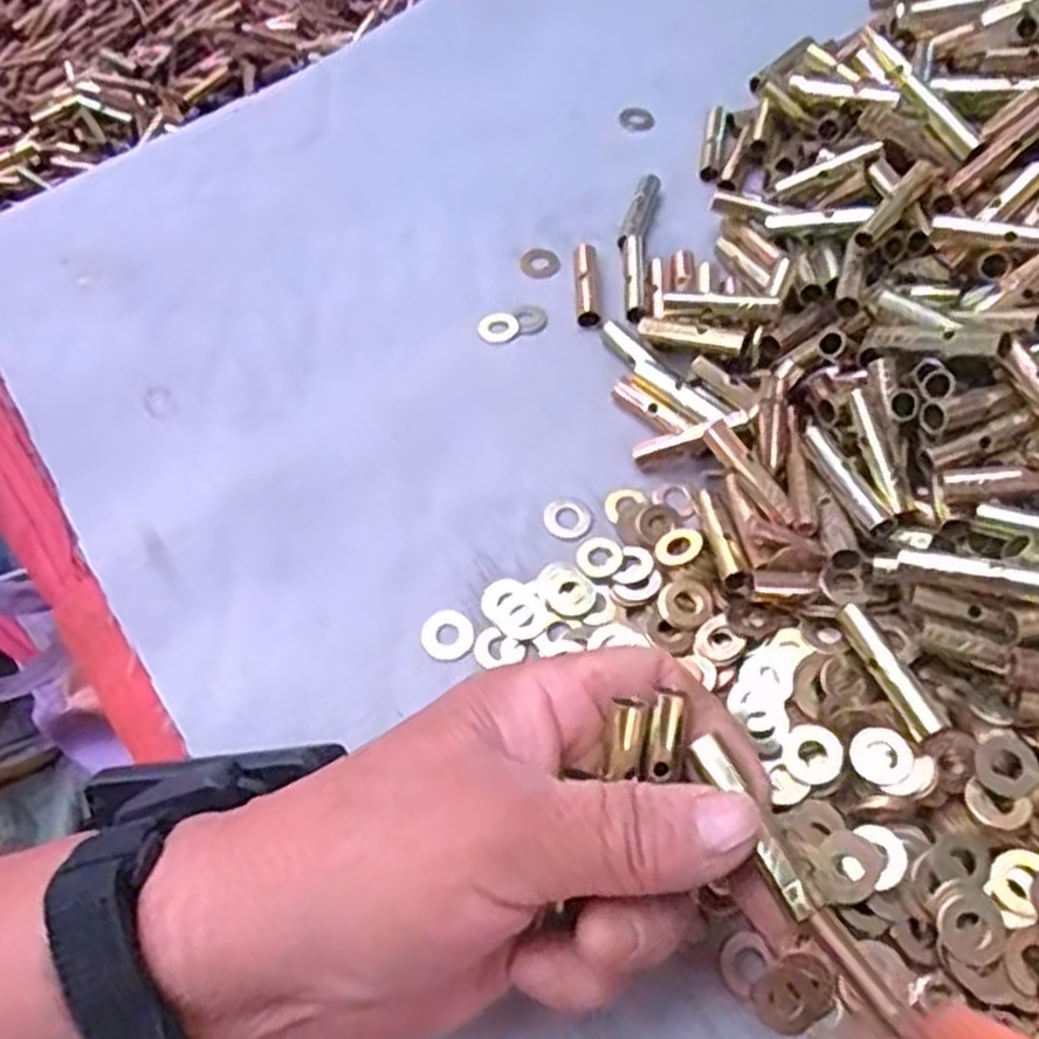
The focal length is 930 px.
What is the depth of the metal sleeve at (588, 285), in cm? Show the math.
Endpoints: (583, 242), (590, 328)
True size ≈ 3.6 cm
Size in pixels = √((590 − 583)² + (328 − 242)²) = 86 px
Distance from the camera = focal length × true size ÷ size in pixels = 930 × 3.6 ÷ 86 = 38.9 cm
